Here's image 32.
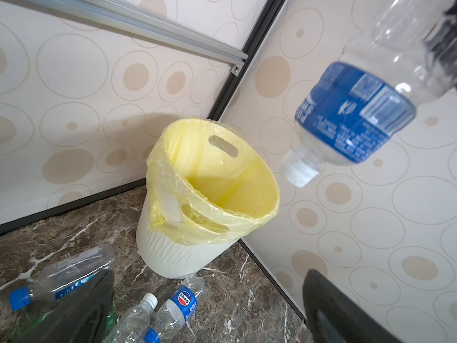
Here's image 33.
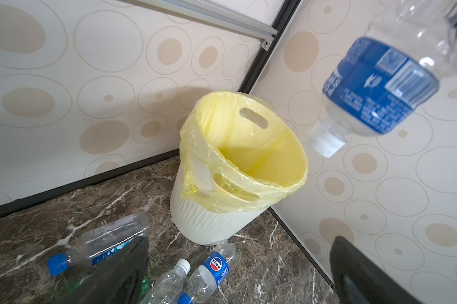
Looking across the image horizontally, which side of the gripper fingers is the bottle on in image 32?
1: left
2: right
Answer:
1
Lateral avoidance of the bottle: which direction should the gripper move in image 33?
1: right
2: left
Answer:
1
